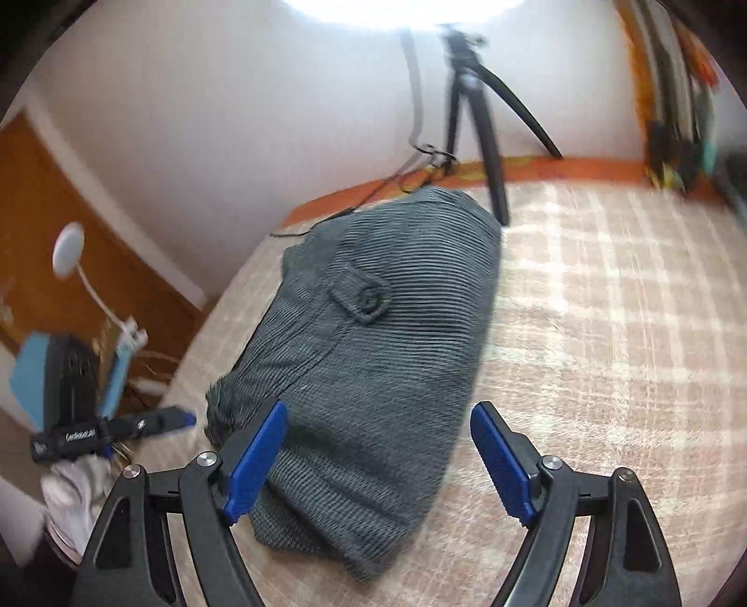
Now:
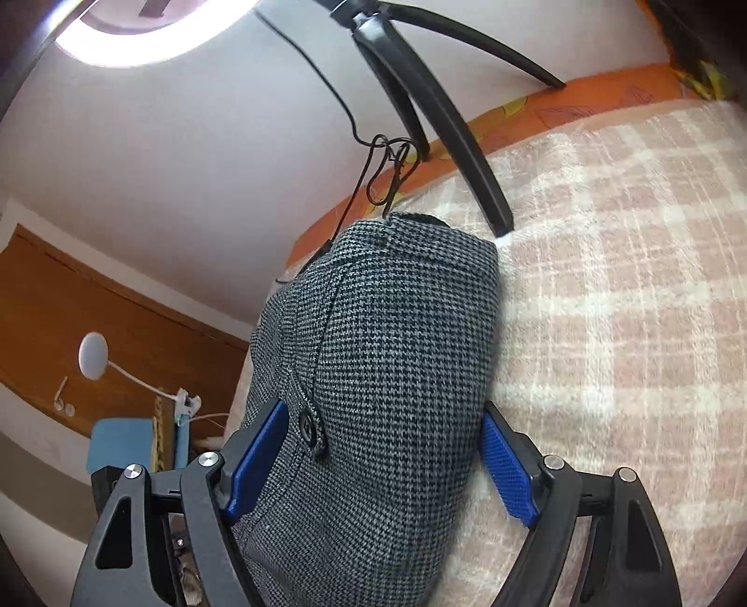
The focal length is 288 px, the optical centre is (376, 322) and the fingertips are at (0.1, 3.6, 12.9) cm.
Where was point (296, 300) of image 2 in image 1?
[370, 221]
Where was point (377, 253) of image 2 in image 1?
[450, 204]
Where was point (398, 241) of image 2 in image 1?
[461, 203]
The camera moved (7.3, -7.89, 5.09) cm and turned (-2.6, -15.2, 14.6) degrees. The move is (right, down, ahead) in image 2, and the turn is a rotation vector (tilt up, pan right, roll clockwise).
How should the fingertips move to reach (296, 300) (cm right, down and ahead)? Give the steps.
Match in image 1: (370, 221)
Lens distortion: small
Without the rotation = (370, 221) rotated by (2.6, 15.2, -14.6) degrees = (419, 199)
Shift in x = 419 - 296 = 123 px
Pixels from centre = 419 - 376 = 43 px
Depth = (focal length * move right - pixels from centre * move ahead) / shift = (288 * 7.3 - 43 * 5.09) / 123 = (2102.4 - 218.87) / 123 = 1883.53 / 123 = 15.3 cm
Right of the camera ≈ -4.4 cm
Down from the camera ≈ -1.2 cm
From the fingertips = (right, down, depth) - fingertips = (-4.4, -1.2, 15.3) - (0.1, 3.6, 12.9) = (-4.5, -4.8, 2.4) cm
Between the fingers? no
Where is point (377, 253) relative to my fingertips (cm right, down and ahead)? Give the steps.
Match in image 1: (450, 204)
Lens distortion: small
Without the rotation = (450, 204) rotated by (2.6, 15.2, -14.6) degrees = (502, 149)
Shift in x = 502 - 377 = 125 px
Pixels from centre = 502 - 376 = 126 px
Depth = (focal length * move right - pixels from centre * move ahead) / shift = (288 * 7.3 - 126 * 5.09) / 125 = (2102.4 - 641.34) / 125 = 1461.06 / 125 = 11.7 cm
Right of the camera = (x - centre x) * depth / focal length = (377 - 376) * 11.7 / 288 = 0.0 cm
Down from the camera = (y - centre y) * depth / focal length = (253 - 322) * 11.7 / 288 = -2.8 cm
From the fingertips = (right, down, depth) - fingertips = (0.0, -2.8, 11.7) - (0.1, 3.6, 12.9) = (-0.1, -6.4, -1.2) cm
Between the fingers? no
